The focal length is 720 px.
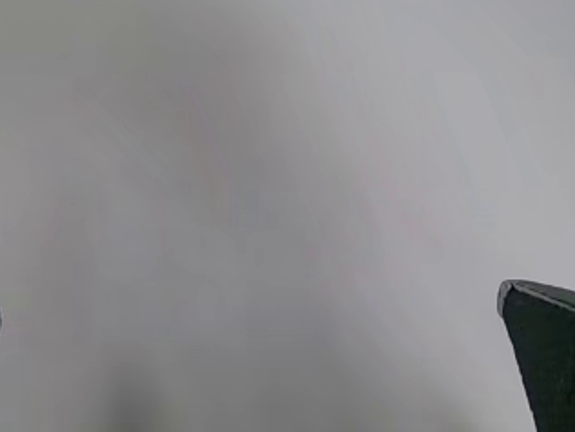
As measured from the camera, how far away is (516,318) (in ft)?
0.340

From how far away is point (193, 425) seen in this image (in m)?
0.153

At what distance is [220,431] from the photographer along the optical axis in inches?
6.09

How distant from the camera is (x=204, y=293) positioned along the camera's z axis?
0.578ft
